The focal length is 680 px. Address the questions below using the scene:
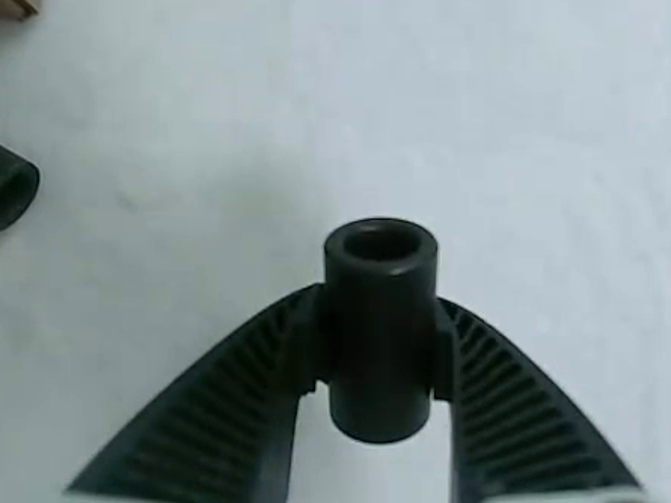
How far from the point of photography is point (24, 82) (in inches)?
6.80

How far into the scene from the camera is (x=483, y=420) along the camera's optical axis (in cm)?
9.6

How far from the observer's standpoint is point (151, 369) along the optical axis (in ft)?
0.546

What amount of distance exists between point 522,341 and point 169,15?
118 millimetres

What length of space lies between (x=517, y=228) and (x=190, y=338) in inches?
3.24

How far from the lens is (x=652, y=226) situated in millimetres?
158

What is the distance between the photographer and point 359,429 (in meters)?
0.130

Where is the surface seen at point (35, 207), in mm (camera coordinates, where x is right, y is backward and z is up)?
(-71, -171, 11)

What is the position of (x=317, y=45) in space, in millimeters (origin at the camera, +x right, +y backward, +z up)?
(-5, -168, 51)

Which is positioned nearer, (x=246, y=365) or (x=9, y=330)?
(x=246, y=365)

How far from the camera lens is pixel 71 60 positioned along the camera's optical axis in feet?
0.565

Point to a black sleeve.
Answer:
(379, 253)

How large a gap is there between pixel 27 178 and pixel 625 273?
0.467 feet

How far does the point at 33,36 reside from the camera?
17.3 cm

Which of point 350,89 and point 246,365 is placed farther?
point 350,89

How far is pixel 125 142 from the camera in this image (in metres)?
0.170

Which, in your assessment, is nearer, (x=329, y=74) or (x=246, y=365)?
(x=246, y=365)
